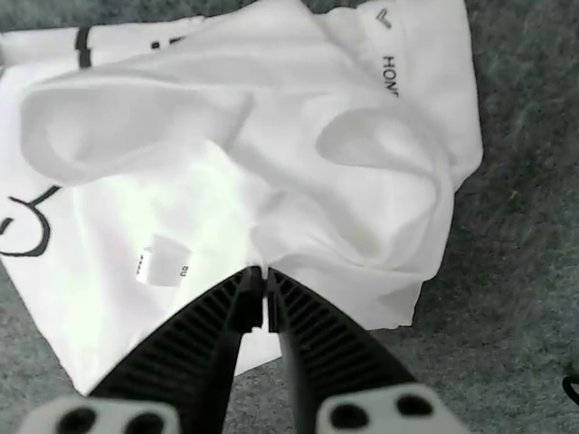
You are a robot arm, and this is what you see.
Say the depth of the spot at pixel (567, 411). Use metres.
~0.226 m.
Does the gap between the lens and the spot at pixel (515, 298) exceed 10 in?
No.
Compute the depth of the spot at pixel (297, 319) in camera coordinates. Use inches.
~4.1 in.
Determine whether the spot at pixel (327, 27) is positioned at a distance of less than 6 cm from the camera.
No.
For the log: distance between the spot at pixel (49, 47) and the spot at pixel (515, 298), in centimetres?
~21.0 cm.
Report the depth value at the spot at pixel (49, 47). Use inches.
~5.3 in.
